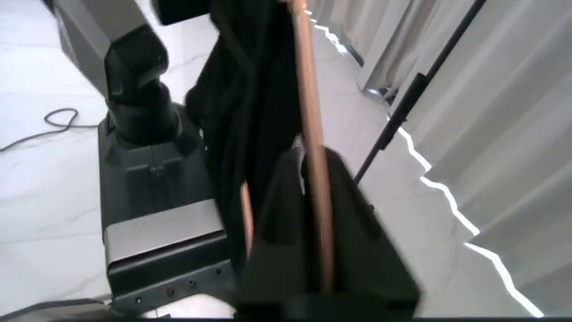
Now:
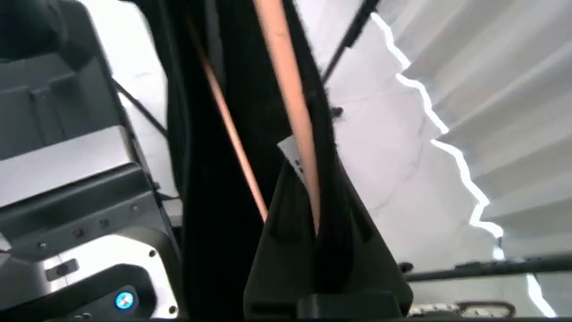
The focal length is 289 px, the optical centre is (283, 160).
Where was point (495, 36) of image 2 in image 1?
[512, 144]
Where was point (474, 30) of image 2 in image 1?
[491, 139]
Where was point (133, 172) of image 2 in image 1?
[221, 239]
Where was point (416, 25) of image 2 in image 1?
[436, 134]
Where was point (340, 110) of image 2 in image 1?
[372, 207]
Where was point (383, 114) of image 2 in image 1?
[412, 214]
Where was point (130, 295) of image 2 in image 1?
out of view
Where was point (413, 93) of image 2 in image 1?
[439, 194]
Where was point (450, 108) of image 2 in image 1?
[477, 210]
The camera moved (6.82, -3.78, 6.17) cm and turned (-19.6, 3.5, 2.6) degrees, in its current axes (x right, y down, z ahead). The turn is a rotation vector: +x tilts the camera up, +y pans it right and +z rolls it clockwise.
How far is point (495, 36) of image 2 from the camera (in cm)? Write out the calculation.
Match in image 1: (512, 144)
Lens distortion: small
Without the rotation = (512, 144) rotated by (19.6, -3.5, -2.6) degrees = (499, 31)
Parallax in y = 31 - 36 = -5 px, too small to triangulate
Depth by eye ≈ 116.0 cm
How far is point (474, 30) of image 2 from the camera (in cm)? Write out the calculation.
Match in image 1: (491, 139)
Lens distortion: small
Without the rotation = (491, 139) rotated by (19.6, -3.5, -2.6) degrees = (479, 26)
Parallax in x = 479 - 474 = 5 px, too small to triangulate
Depth by eye ≈ 123.0 cm
